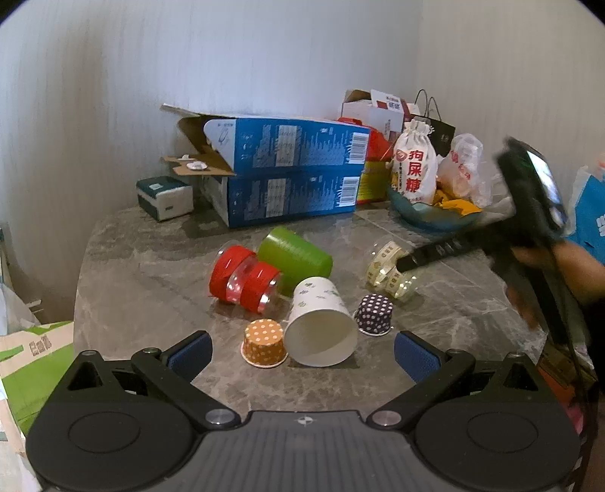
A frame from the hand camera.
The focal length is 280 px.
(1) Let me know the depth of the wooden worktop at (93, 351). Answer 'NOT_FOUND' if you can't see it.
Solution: NOT_FOUND
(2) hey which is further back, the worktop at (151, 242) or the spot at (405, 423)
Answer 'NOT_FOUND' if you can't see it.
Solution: the worktop at (151, 242)
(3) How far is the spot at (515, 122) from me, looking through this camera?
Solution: approximately 25.2 inches
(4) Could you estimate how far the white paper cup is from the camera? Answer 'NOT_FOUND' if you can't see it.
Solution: approximately 9.7 inches
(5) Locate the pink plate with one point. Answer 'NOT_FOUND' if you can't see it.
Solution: NOT_FOUND
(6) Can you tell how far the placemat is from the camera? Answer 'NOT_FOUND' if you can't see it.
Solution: NOT_FOUND
